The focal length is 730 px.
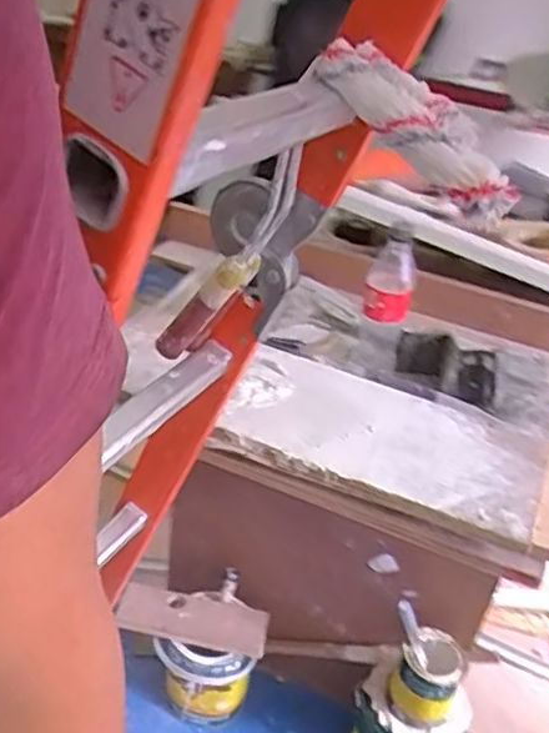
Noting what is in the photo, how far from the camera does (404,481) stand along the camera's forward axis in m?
0.81

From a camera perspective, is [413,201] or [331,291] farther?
[413,201]

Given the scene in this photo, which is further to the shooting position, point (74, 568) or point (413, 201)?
point (413, 201)

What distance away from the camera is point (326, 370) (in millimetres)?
987

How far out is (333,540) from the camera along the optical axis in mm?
1265

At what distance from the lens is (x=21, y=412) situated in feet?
0.71

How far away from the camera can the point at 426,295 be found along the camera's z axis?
1.23 meters

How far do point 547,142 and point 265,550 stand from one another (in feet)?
5.05

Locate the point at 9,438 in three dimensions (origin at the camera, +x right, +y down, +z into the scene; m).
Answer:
(-0.079, 0.022, 0.213)

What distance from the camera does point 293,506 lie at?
4.191 ft

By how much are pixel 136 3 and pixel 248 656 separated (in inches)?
46.55

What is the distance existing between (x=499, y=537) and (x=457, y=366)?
0.991 ft

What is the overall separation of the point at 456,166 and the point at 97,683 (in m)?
0.38

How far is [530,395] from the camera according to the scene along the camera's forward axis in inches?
41.13

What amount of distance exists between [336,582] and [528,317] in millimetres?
562

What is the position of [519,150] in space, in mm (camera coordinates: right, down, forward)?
(752, -660, 2306)

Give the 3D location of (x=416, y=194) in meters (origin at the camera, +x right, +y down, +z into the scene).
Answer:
(0.289, -0.351, 1.523)

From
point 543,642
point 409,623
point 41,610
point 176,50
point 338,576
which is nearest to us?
point 41,610

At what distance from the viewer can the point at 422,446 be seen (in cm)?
87.5

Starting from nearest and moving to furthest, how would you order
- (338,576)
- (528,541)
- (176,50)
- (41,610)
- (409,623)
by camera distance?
(41,610) → (176,50) → (528,541) → (409,623) → (338,576)

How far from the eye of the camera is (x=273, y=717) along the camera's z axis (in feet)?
4.46

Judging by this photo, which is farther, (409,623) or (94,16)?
(409,623)

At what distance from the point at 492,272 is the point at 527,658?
844 millimetres
